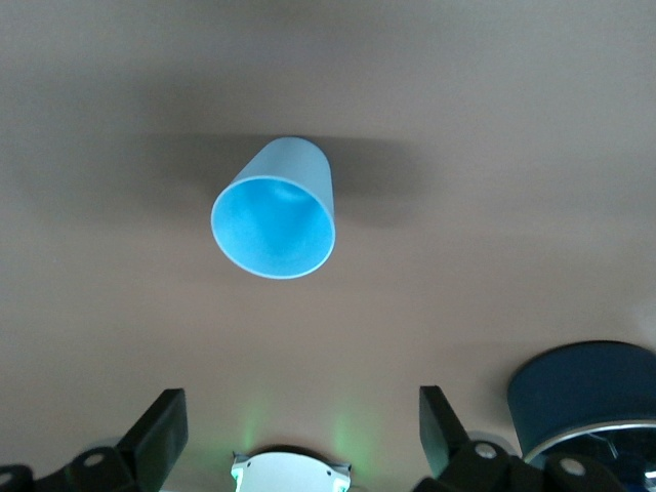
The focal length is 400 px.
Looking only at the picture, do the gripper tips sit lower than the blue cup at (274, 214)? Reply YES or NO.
YES.
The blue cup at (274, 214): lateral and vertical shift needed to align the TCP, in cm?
That's 3.2 cm left and 6.8 cm up.
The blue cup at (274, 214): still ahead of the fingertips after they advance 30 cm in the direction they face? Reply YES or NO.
NO
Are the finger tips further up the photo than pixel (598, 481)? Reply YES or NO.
YES.
